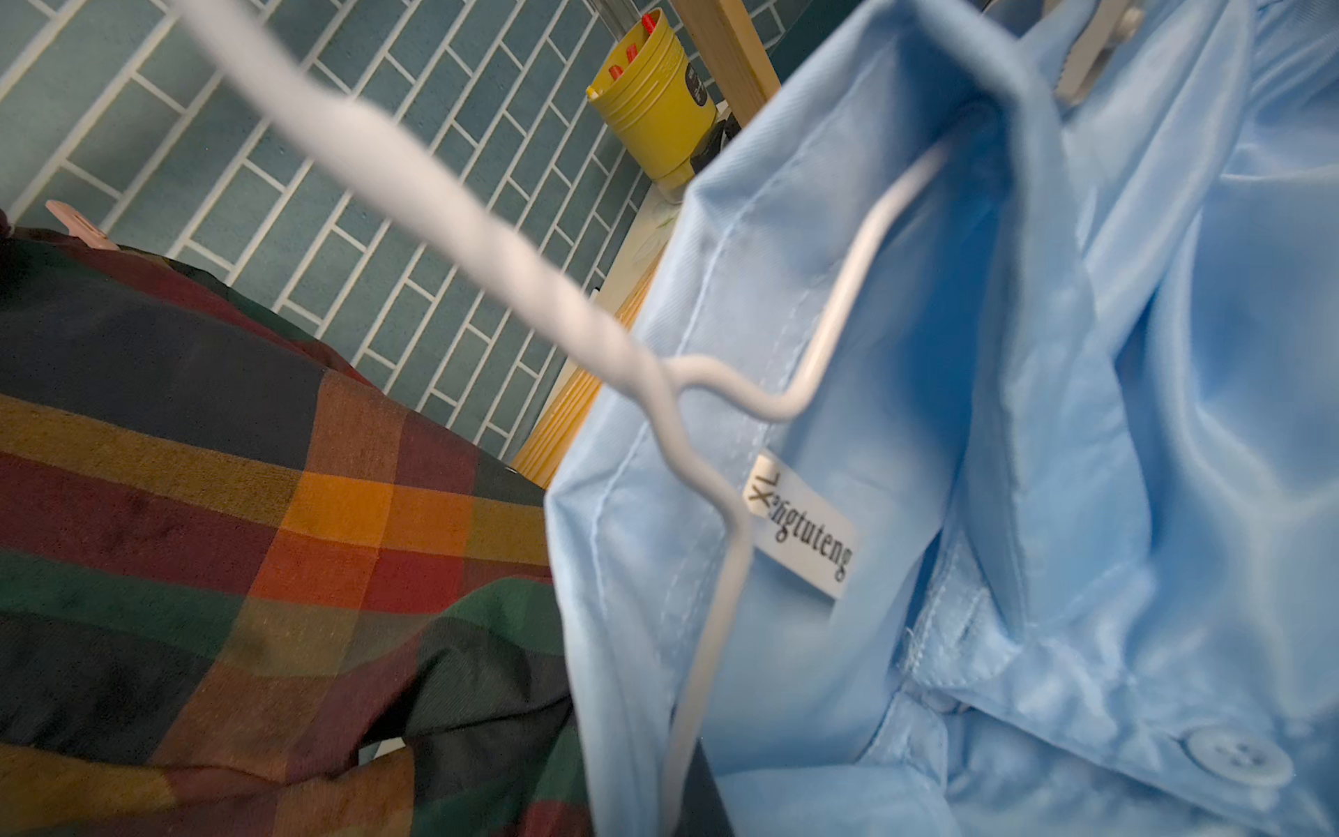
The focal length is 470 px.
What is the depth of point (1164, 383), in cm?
9.9
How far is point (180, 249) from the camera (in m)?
0.420
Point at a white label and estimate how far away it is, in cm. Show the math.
Location: (802, 530)
Edges: (773, 558), (823, 498)
Apparent size = sqrt((823 - 773)^2 + (558 - 498)^2) = 78 px
Actual size ≈ 1.4 cm
Depth = focal length * actual size / apparent size = 470 * 1.4 / 78 = 8.4 cm
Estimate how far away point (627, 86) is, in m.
0.512
